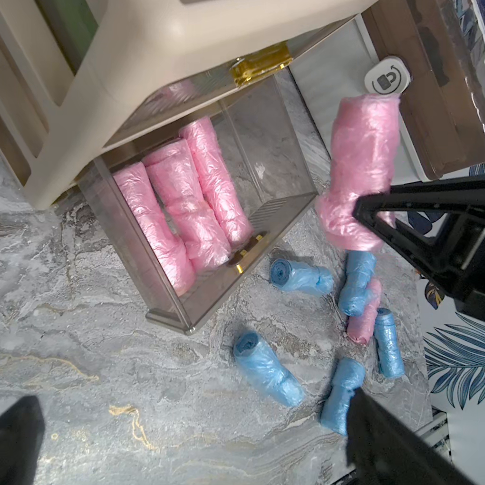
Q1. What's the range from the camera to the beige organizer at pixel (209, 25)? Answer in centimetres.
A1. About 9.8 centimetres

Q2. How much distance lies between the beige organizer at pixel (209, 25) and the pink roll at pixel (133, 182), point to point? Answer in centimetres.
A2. About 15.0 centimetres

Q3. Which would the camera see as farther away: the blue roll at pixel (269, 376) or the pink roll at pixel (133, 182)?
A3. The blue roll

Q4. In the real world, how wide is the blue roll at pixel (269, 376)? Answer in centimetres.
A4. About 4.3 centimetres

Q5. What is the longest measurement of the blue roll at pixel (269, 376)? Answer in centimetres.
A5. About 10.5 centimetres

